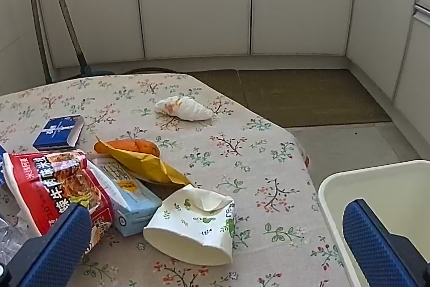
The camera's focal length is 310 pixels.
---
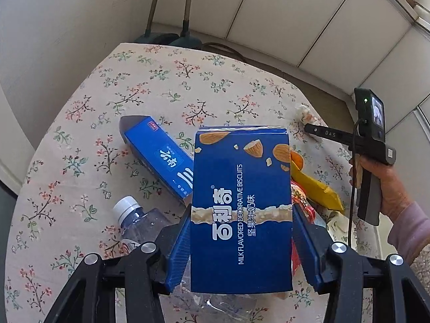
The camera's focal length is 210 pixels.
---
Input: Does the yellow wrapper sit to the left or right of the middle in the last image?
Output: Right
